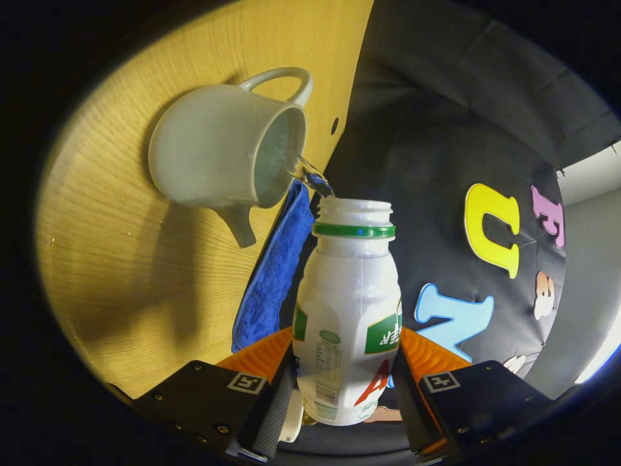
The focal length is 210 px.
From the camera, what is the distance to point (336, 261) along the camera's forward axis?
82 mm

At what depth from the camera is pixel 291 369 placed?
9.3 centimetres

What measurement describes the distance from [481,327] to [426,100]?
0.850 m

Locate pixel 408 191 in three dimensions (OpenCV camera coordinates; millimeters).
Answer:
(268, -135, 515)

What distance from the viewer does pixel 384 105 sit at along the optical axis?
0.517m

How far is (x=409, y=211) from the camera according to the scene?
498 mm

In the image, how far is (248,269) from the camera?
12.32 inches

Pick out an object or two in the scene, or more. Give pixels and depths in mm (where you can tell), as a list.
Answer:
- blue textured cloth [273,272]: 353 mm
- light wooden table [121,272]
- thin clear stream [309,175]

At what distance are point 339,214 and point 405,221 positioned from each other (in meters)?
0.470

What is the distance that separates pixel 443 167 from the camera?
518 millimetres

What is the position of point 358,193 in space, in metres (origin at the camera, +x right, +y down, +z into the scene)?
(0.137, -0.131, 0.581)

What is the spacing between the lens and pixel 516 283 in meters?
0.402

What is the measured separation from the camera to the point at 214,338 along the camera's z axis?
239 mm

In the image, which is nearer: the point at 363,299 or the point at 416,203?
the point at 363,299

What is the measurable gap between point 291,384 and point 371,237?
0.337ft

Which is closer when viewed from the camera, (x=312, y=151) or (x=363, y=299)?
(x=363, y=299)

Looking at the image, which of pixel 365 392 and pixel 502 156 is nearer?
pixel 365 392

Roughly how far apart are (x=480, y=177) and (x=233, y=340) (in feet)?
2.791
